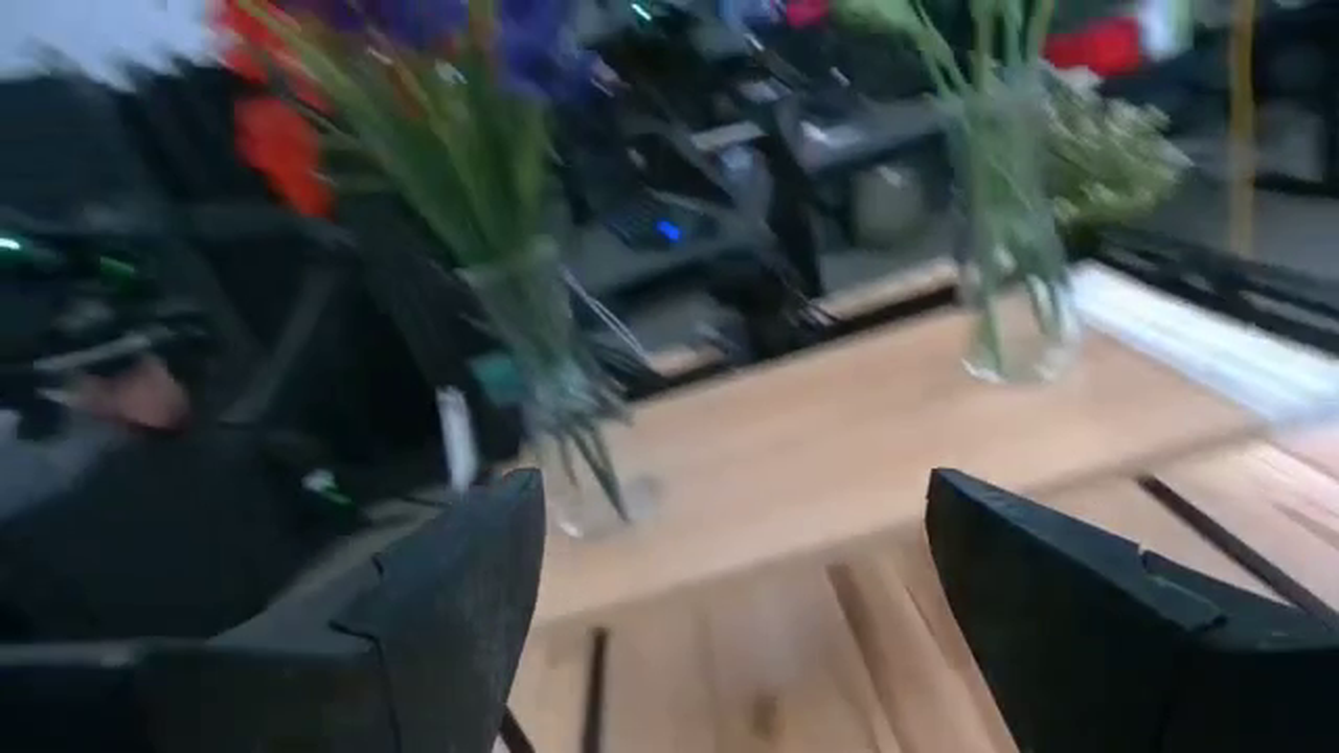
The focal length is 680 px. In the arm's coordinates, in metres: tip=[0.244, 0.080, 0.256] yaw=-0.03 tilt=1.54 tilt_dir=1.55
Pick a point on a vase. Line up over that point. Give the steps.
Vase: at (1015, 293)
Going straight down, the gripper lands: below the image
Offset right in the image ≈ 0.136 m
Offset up in the image ≈ 0.237 m
Image right, in the arm's axes = (cos(yaw), sin(yaw)) = (cos(-0.03), sin(-0.03)) = (1.000, -0.030)
Image up, in the arm's axes = (-sin(yaw), cos(yaw)) = (0.030, 1.000)
Move = offset right * image right + offset up * image up = 0.136 * (1.000, -0.030) + 0.237 * (0.030, 1.000) = (0.143, 0.233) m
New position = tip + move = (0.244, 0.080) + (0.143, 0.233) = (0.387, 0.313) m
Distance to move = sqrt(0.143^2 + 0.233^2) = 0.273 m
Lined up to begin with (within 0.02 m)? 0.273 >= 0.02, so no
